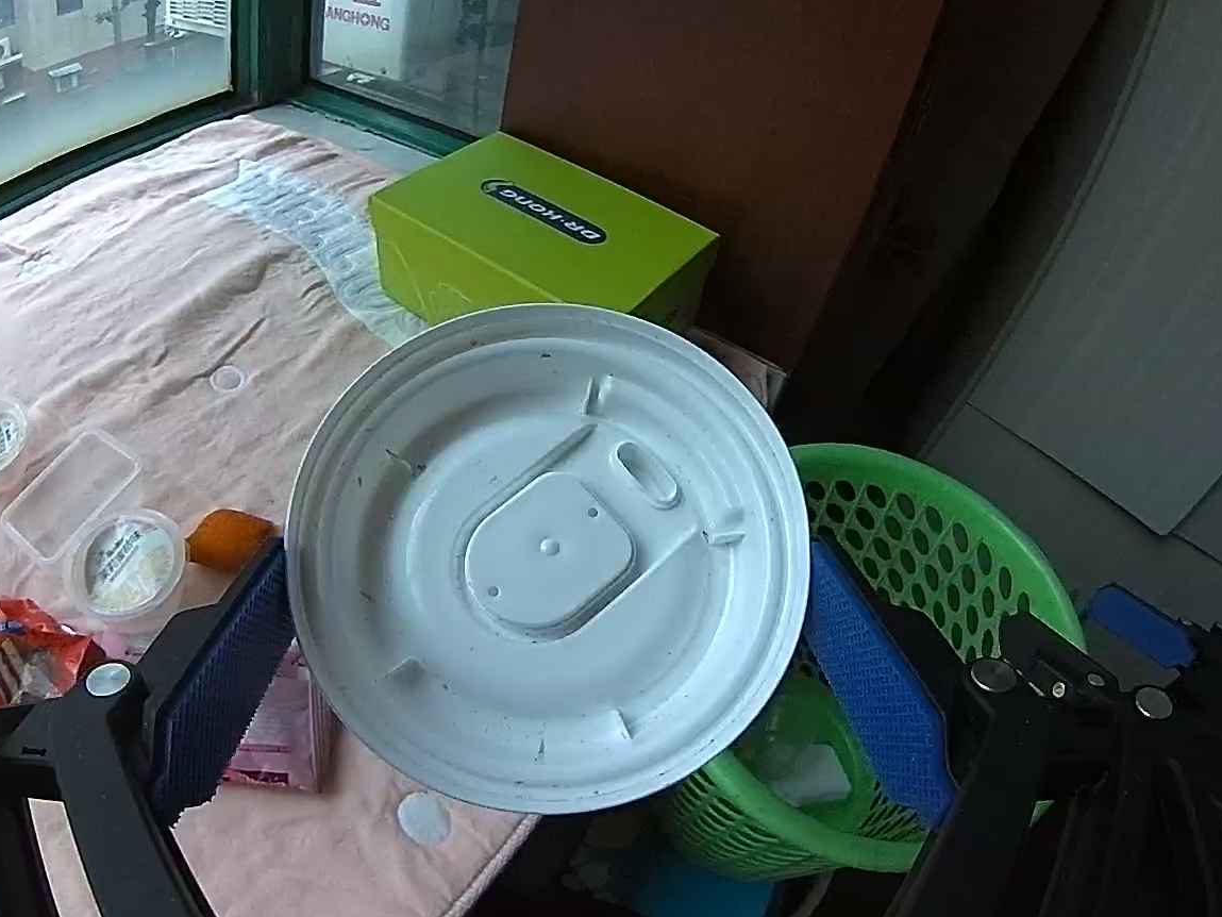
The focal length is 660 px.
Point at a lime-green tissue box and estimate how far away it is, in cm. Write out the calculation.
Pixel: (502, 219)
Endpoints: (374, 226), (716, 235)
Span in pixels = √((716 − 374)² + (235 − 226)²) = 342 px
Actual span ≈ 24.1 cm
Depth = focal length × actual span ÷ span in pixels = 660 × 24.1 ÷ 342 = 46.5 cm
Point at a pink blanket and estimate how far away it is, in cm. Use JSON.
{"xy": [224, 249], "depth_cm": 51.6}
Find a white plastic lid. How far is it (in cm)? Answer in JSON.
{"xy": [549, 517], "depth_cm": 11.8}
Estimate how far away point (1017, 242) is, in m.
0.581
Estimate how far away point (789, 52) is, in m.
0.372
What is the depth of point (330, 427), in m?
0.118
